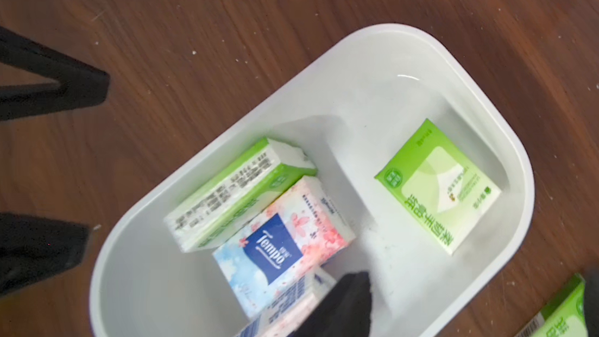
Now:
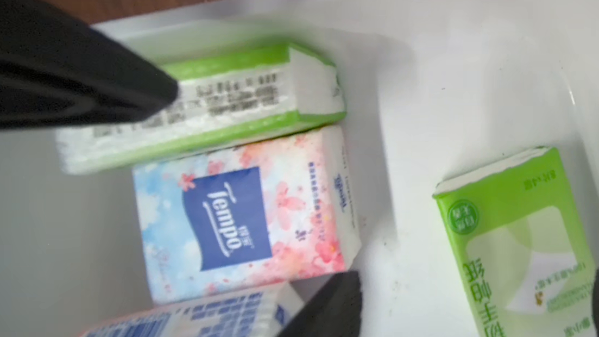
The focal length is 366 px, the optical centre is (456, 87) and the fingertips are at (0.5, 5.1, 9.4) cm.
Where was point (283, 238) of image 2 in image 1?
[305, 242]
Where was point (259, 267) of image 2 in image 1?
[298, 265]
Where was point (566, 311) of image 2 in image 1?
[469, 196]
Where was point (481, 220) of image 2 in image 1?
[403, 174]
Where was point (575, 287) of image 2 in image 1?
[468, 180]
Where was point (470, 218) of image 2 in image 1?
[397, 177]
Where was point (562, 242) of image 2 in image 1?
[450, 161]
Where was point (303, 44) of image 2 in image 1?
[274, 137]
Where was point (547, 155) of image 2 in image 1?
[423, 124]
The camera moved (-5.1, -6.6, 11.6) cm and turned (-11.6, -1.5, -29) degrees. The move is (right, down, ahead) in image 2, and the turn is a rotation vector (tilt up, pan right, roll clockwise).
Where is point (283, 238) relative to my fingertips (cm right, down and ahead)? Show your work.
In image 1: (305, 242)
Lens distortion: small
Corrected for the turn = (305, 242) rotated by (11.6, 1.5, 29) degrees = (286, 79)
Parallax in y = 79 - 238 = -159 px
Pixels from centre = 79 - 87 = -8 px
Depth = (focal length × move down - pixels from centre × move ahead) / parallax = (366 × (-6.6) - (-8) × 11.6) / (-159) = (-2415.6 - (-92.8)) / (-159) = -2322.8 / (-159) = 14.6 cm
Right of the camera ≈ -7.0 cm
Down from the camera ≈ 5.7 cm
Offset = (right, down, depth) - fingertips = (-7.0, 5.7, 14.6) - (0.5, 5.1, 9.4) = (-7.5, 0.6, 5.2) cm
Would closing now pinch that exact spot? no
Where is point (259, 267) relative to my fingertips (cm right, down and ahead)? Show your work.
In image 1: (298, 265)
Lens distortion: small
Corrected for the turn = (298, 265) rotated by (11.6, 1.5, 29) degrees = (272, 94)
Parallax in y = 94 - 267 = -173 px
Pixels from centre = 94 - 87 = 7 px
Depth = (focal length × move down - pixels from centre × move ahead) / parallax = (366 × (-6.6) - 7 × 11.6) / (-173) = (-2415.6 - 81.2) / (-173) = -2496.8 / (-173) = 14.4 cm
Right of the camera ≈ -7.8 cm
Down from the camera ≈ 6.7 cm
Offset = (right, down, depth) - fingertips = (-7.8, 6.7, 14.4) - (0.5, 5.1, 9.4) = (-8.3, 1.6, 5.0) cm
Would closing now pinch that exact spot? no
